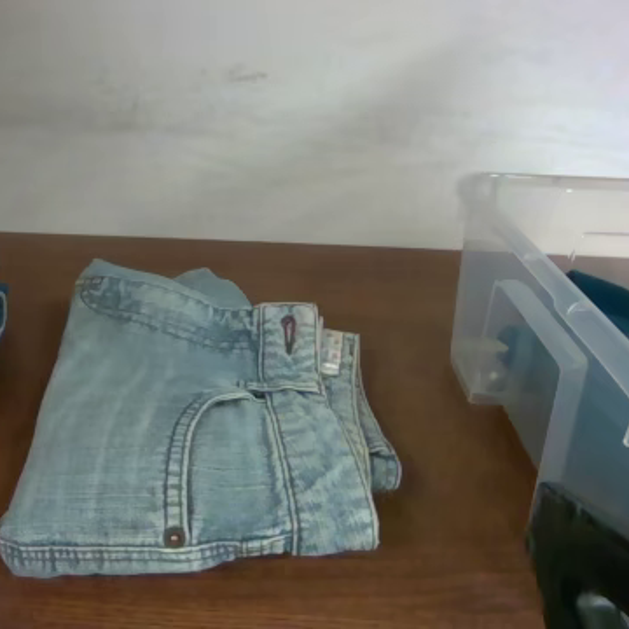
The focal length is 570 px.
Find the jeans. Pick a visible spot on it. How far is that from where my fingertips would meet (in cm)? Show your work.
Where the fingertips would meet: pixel (251, 517), depth ≈ 9.5 cm
Jeans: pixel (212, 460), depth ≈ 28.2 cm
Ahead = object depth - fingertip depth = 28.2 - 9.5 = 18.7 cm
Right of the fingertips ≈ -2.1 cm
Down from the fingertips ≈ 3.8 cm
Total distance = sqrt(ahead^2 + right^2 + down^2) = sqrt(18.7^2 + (-2.1)^2 + 3.8^2) = 19.2 cm
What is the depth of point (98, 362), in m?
0.361
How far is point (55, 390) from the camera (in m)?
0.339
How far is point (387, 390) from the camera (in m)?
0.407
